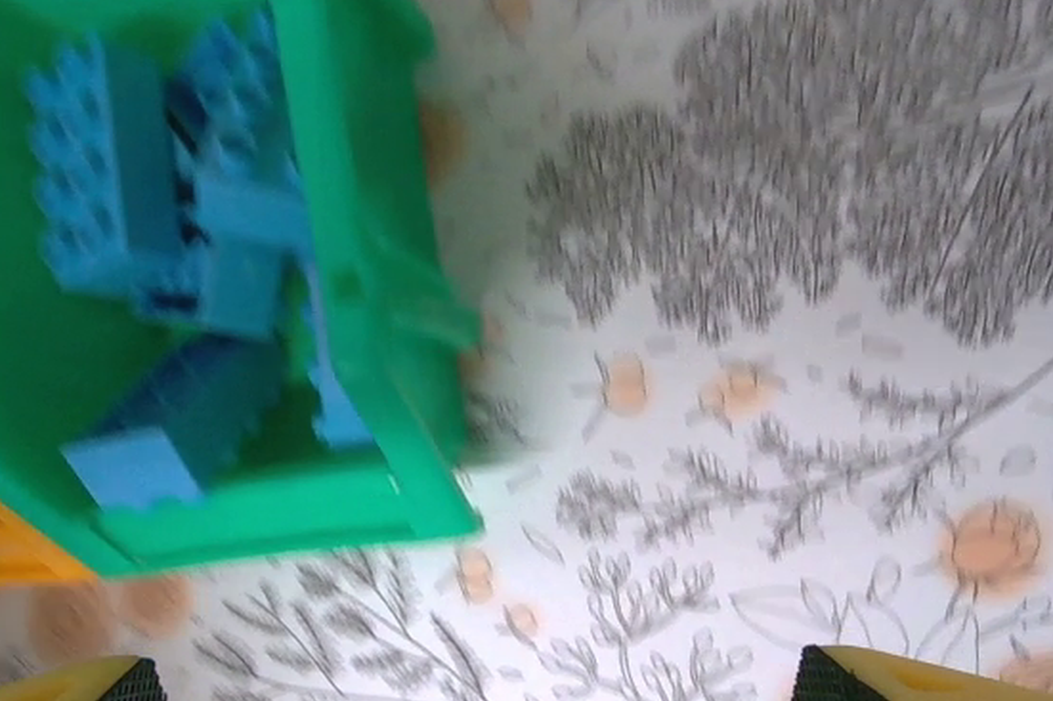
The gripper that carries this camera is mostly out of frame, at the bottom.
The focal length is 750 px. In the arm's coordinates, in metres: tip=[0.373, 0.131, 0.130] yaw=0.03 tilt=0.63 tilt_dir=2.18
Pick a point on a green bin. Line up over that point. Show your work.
Green bin: pixel (360, 232)
Going straight down, the gripper lands at: (633, 561)
Offset right in the picture ≈ -0.038 m
Offset up in the picture ≈ 0.073 m
Picture right, in the arm's axes = (cos(yaw), sin(yaw)) = (cos(0.03), sin(0.03)) = (1.000, 0.030)
Picture up, in the arm's axes = (-sin(yaw), cos(yaw)) = (-0.030, 1.000)
Move = offset right * picture right + offset up * picture up = -0.038 * (1.000, 0.030) + 0.073 * (-0.030, 1.000) = (-0.040, 0.072) m
Target = tip + move = (0.373, 0.131) + (-0.040, 0.072) = (0.333, 0.203) m
Length of the move = sqrt((-0.040)^2 + 0.072^2) = 0.082 m
Lined up already (within 0.02 m)? 0.082 >= 0.02, so no
